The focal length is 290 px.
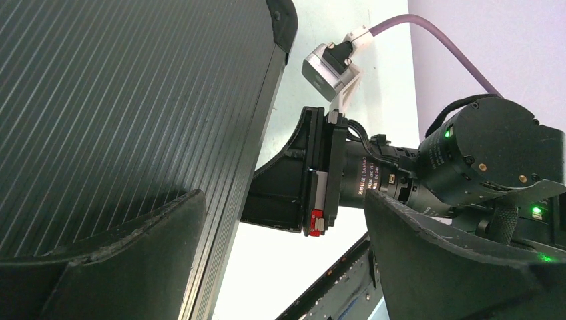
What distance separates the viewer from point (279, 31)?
7.62 inches

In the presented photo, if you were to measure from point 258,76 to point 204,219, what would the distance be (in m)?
0.093

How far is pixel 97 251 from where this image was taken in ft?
0.239

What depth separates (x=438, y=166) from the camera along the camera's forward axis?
7.47 inches

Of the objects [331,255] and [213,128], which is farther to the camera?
[331,255]

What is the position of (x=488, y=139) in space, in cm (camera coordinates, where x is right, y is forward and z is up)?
(11.7, 16.4, 1.2)

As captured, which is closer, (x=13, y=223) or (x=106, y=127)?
(x=13, y=223)

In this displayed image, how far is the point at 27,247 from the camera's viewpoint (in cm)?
9.8

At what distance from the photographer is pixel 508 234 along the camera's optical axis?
20.4 cm

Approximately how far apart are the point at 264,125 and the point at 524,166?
151mm

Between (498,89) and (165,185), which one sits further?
(498,89)

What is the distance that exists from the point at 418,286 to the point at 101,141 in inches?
5.02

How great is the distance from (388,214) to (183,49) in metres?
0.123

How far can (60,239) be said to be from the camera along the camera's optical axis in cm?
10.5

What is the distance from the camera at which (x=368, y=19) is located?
51.6cm

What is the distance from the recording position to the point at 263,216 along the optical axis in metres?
0.229

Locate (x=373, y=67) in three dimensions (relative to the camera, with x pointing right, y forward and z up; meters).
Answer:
(0.166, 0.533, 0.174)
